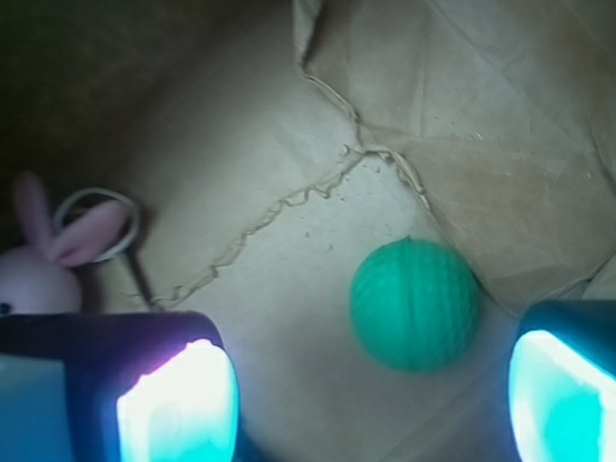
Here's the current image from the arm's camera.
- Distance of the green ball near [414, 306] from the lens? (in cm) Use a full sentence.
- From the viewpoint of this photo, the green ball near [414, 306] is 12.4 cm away.
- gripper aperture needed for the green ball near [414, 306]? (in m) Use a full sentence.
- Side to side, the width of the green ball near [414, 306] is about 0.043 m.
